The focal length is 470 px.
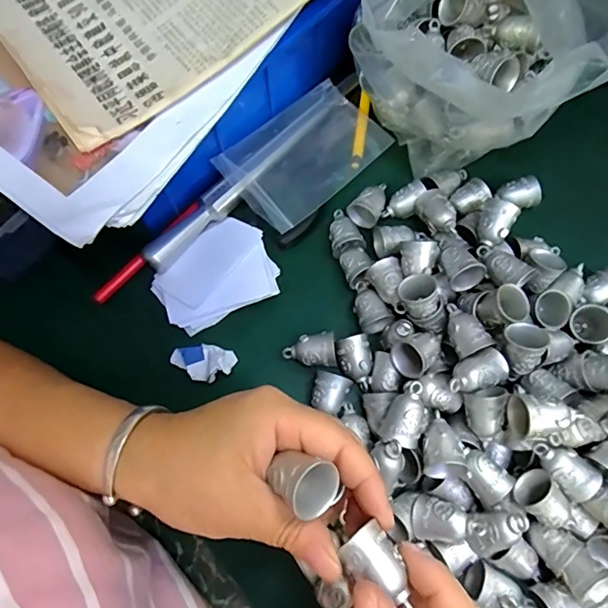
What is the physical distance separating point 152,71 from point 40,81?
0.222 feet

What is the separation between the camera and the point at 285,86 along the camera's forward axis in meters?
0.373

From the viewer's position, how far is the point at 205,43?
0.302m

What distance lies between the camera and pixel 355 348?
1.028 feet

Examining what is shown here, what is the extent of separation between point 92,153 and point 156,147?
0.128 ft

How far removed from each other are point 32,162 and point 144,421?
17.6 centimetres

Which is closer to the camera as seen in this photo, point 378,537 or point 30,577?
point 30,577

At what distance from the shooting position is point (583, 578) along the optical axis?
0.257 metres

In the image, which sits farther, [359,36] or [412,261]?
[359,36]

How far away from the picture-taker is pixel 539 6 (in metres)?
0.288

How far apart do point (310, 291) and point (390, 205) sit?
91 mm

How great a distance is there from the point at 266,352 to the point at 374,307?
0.267ft

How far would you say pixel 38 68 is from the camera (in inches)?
11.80

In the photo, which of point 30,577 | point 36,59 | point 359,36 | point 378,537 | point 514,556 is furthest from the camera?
point 359,36

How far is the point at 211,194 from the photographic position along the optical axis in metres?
0.355

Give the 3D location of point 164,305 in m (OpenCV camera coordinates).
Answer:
(-0.100, 0.001, 0.340)

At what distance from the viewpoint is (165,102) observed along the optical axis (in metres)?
0.296

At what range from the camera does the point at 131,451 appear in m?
0.214

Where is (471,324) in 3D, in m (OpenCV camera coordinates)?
(0.105, 0.013, 0.295)

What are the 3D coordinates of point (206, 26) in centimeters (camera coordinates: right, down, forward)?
(-6.3, -18.0, 30.6)

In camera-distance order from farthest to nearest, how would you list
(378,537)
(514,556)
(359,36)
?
(359,36), (514,556), (378,537)

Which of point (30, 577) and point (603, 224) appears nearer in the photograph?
point (30, 577)

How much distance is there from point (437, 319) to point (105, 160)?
23.2 cm
